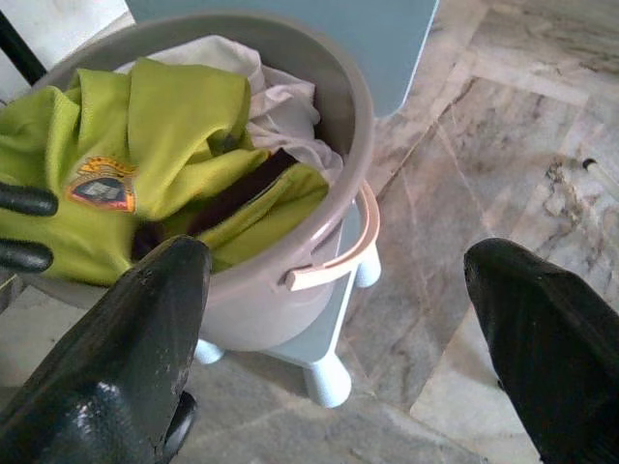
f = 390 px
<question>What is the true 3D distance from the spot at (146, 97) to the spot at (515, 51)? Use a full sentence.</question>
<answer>The Euclidean distance from the spot at (146, 97) to the spot at (515, 51) measures 122.6 cm.</answer>
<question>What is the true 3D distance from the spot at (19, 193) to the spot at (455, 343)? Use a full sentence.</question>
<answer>The Euclidean distance from the spot at (19, 193) to the spot at (455, 343) measures 75.8 cm.</answer>
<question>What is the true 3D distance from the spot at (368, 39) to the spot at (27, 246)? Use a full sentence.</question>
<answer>The Euclidean distance from the spot at (368, 39) to the spot at (27, 246) measures 35.5 cm.</answer>
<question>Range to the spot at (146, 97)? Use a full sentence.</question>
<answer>The spot at (146, 97) is at a depth of 30.6 cm.</answer>
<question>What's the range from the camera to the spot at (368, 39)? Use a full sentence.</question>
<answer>From the viewpoint of this photo, the spot at (368, 39) is 40.5 cm away.</answer>
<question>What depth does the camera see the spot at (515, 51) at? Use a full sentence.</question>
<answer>The spot at (515, 51) is at a depth of 117.2 cm.</answer>
